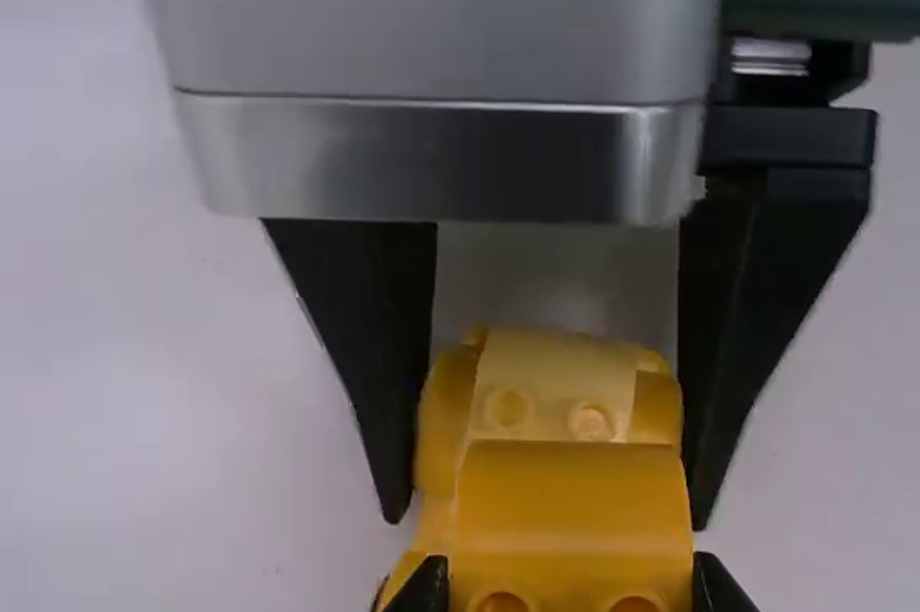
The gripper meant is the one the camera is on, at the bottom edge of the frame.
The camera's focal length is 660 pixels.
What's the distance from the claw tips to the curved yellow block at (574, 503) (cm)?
About 1.6 cm
